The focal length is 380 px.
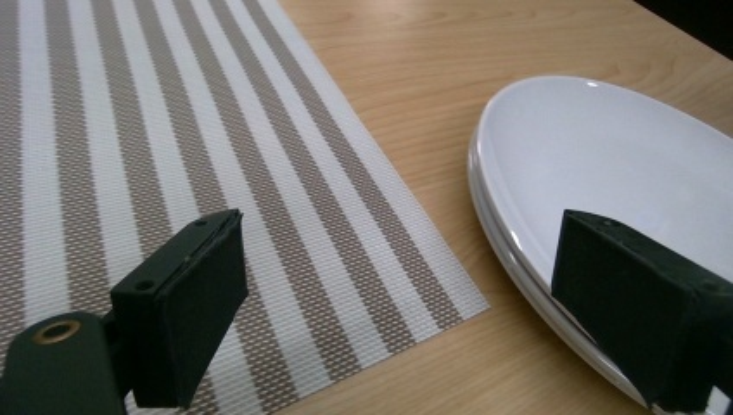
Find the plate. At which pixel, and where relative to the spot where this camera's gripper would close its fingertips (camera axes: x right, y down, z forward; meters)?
[605, 156], offset (0.136, -0.039, 0.114)

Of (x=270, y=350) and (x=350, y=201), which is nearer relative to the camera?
(x=270, y=350)

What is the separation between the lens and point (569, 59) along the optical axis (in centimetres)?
33.0

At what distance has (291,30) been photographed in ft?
0.837

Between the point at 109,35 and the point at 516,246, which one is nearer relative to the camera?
the point at 516,246

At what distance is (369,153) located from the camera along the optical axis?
19.6cm

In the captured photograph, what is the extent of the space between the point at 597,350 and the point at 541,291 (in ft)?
0.080

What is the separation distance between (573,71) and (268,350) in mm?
326

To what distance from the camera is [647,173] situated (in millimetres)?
227

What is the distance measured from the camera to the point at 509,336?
0.149m

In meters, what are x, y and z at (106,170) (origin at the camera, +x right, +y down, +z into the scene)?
(-0.108, -0.016, 0.154)

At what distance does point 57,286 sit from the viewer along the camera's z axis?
0.123 metres

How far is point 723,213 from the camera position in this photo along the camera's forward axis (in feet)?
0.706

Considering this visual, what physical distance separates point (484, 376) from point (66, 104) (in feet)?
0.703

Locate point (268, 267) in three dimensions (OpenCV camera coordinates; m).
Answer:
(-0.037, 0.023, 0.144)

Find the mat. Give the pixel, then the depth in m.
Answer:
[173, 130], 0.176 m

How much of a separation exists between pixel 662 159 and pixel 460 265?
169mm

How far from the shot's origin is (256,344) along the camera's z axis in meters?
0.125

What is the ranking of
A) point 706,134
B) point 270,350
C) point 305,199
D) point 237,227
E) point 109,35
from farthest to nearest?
point 706,134 → point 109,35 → point 305,199 → point 270,350 → point 237,227
